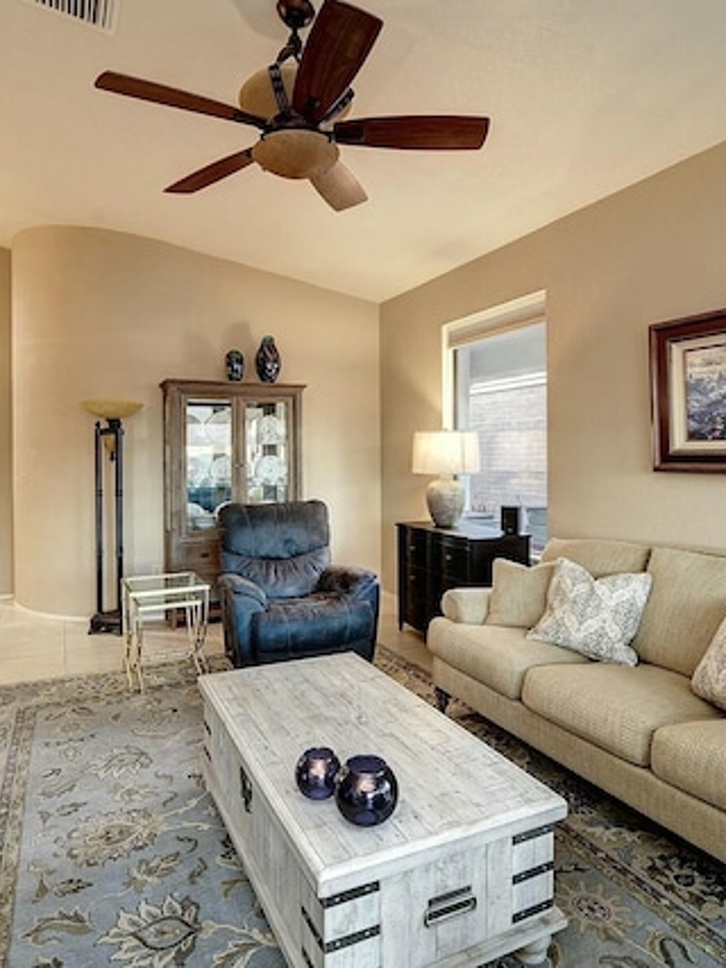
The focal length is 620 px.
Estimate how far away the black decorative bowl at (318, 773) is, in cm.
164.5
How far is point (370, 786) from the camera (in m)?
1.52
